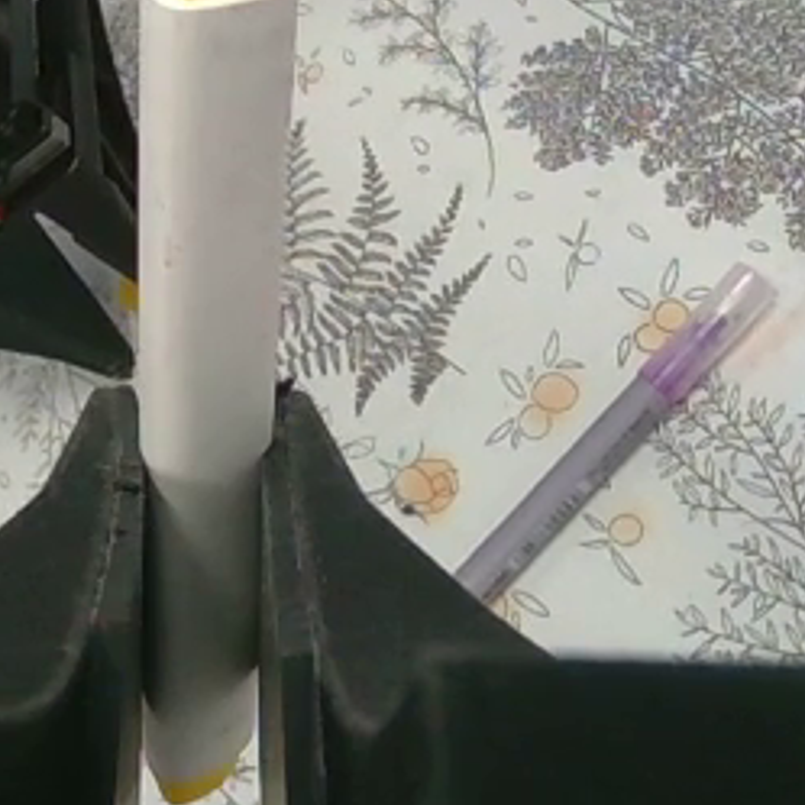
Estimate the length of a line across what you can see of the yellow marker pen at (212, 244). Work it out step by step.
Real size ≈ 1.2 cm
Endpoints: (139, 243), (281, 245)
Size in pixels = sqrt((281 - 139)^2 + (245 - 243)^2) = 142 px
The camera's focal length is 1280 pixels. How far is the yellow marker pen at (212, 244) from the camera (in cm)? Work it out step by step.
Depth = focal length * real size / size in pixels = 1280 * 1.2 / 142 = 10.8 cm
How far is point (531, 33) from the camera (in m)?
0.40
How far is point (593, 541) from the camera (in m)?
0.32
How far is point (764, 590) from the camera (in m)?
0.29
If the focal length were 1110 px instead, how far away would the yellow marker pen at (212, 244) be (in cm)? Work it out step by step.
Depth = focal length * real size / size in pixels = 1110 * 1.2 / 142 = 9.4 cm
